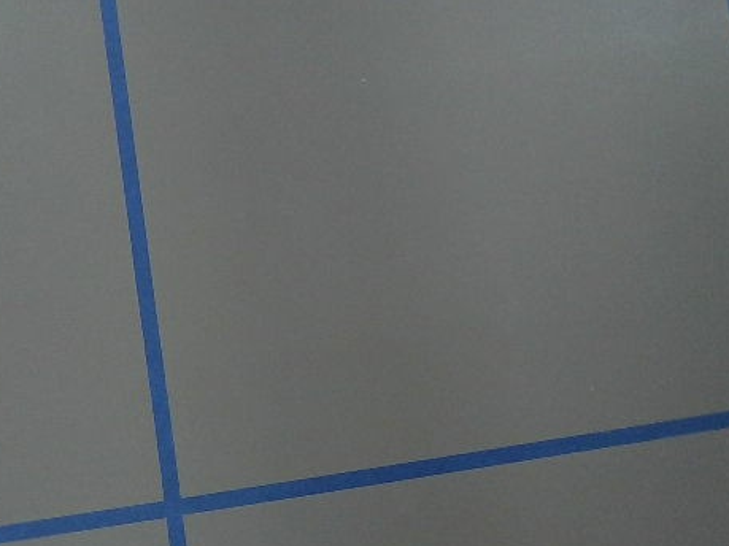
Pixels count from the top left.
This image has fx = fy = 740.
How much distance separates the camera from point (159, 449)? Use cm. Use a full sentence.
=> Relative to the camera, point (159, 449) sits at a depth of 44.3cm.
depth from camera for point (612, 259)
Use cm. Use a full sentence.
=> From where the picture was taken, point (612, 259) is about 47.5cm away.
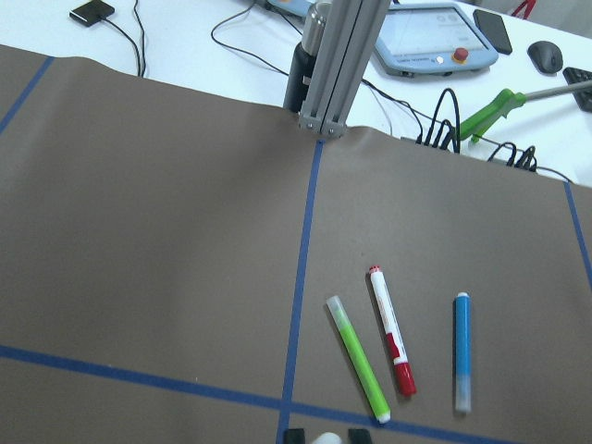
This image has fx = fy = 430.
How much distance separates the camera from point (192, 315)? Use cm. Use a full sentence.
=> Relative to the camera, point (192, 315) sits at a depth of 46.7cm.
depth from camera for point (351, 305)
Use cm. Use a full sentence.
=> From where the picture was taken, point (351, 305) is about 50.8cm away.
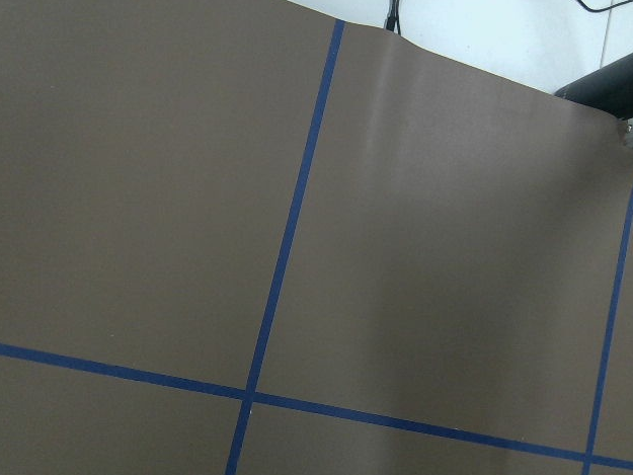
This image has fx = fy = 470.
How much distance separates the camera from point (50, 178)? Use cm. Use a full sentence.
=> Relative to the camera, point (50, 178) sits at a depth of 43.3cm.
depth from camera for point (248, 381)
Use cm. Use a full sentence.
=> From where the picture was taken, point (248, 381) is about 46.4cm away.
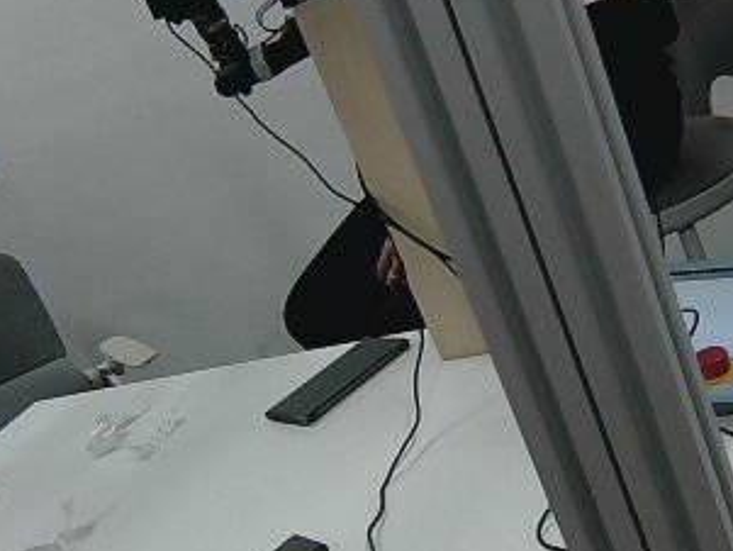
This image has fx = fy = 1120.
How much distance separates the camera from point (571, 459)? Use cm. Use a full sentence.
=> Relative to the camera, point (571, 459) sits at a depth of 39.8cm.
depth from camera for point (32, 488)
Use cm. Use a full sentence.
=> From where the picture was taken, point (32, 488) is about 136.2cm away.
